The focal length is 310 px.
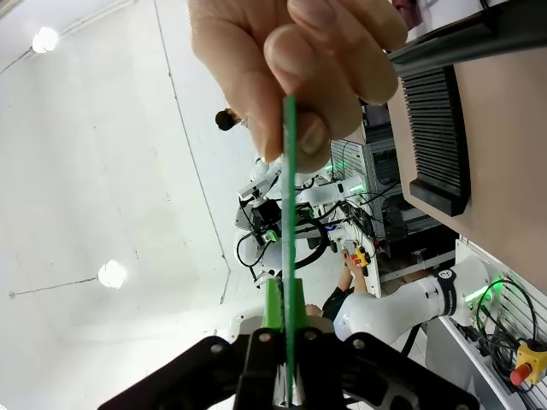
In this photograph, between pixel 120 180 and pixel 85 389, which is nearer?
pixel 85 389

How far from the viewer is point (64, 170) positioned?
391.0 centimetres

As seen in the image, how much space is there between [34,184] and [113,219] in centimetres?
147.8

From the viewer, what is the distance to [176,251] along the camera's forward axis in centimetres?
472.6

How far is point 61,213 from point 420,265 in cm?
483.9

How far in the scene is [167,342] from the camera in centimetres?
347.1

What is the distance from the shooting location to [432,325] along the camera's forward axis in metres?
0.980

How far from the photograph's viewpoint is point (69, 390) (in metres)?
2.655

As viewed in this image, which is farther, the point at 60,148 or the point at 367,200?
the point at 60,148

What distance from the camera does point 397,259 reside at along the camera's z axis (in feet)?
7.451

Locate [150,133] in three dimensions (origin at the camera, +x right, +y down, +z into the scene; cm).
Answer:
(-181.3, -112.9, 416.6)

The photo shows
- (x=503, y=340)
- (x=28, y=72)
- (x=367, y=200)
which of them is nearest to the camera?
(x=503, y=340)

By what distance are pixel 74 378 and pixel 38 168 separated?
3131 millimetres

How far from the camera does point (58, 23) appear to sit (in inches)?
122.57

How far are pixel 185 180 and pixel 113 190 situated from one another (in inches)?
44.83

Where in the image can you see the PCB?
[290,214]

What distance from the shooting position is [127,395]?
73 millimetres

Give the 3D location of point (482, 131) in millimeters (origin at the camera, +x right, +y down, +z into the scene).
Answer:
(332, -126, 402)
